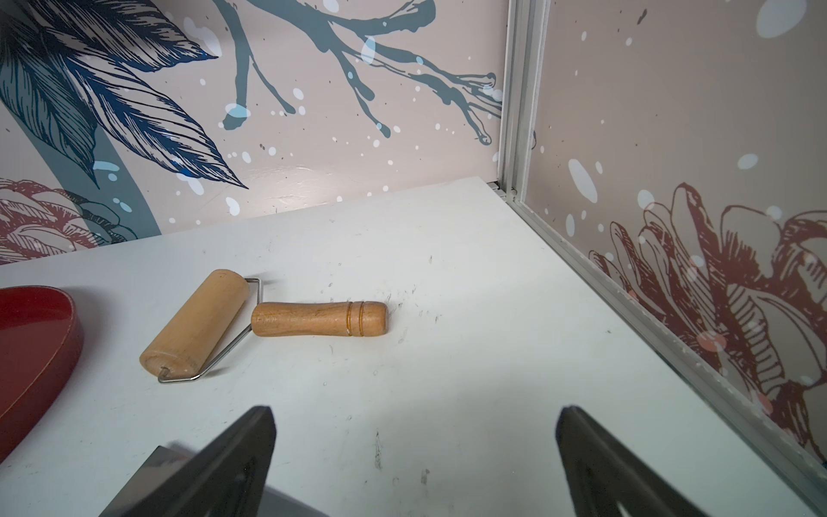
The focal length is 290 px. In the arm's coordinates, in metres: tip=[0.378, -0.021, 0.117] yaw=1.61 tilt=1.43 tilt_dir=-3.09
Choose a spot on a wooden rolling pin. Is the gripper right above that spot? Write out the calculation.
Wooden rolling pin: at (197, 324)
Spot straight below the gripper: below the image
Error right in the image ≈ -0.195 m
Error up in the image ≈ 0.123 m
Image right, in the arm's axes = (cos(yaw), sin(yaw)) = (cos(1.61), sin(1.61)) = (-0.039, 0.999)
Image up, in the arm's axes = (-sin(yaw), cos(yaw)) = (-0.999, -0.039)
Move = error right * image right + error up * image up = -0.195 * (-0.039, 0.999) + 0.123 * (-0.999, -0.039) = (-0.115, -0.200) m
Goal = tip + move = (0.378, -0.021) + (-0.115, -0.200) = (0.263, -0.221) m
Length of the move = sqrt((-0.115)^2 + (-0.200)^2) = 0.231 m
Lined up (within 0.02 m)? 0.231 >= 0.02, so no
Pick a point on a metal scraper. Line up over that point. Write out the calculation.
Metal scraper: at (165, 461)
Spot straight below the gripper: below the image
Error right in the image ≈ -0.177 m
Error up in the image ≈ 0.036 m
Image right, in the arm's axes = (cos(yaw), sin(yaw)) = (cos(1.61), sin(1.61)) = (-0.039, 0.999)
Image up, in the arm's axes = (-sin(yaw), cos(yaw)) = (-0.999, -0.039)
Move = error right * image right + error up * image up = -0.177 * (-0.039, 0.999) + 0.036 * (-0.999, -0.039) = (-0.029, -0.178) m
Goal = tip + move = (0.378, -0.021) + (-0.029, -0.178) = (0.349, -0.199) m
Length of the move = sqrt((-0.029)^2 + (-0.178)^2) = 0.180 m
Lined up before moving (within 0.02 m)? 0.180 >= 0.02, so no
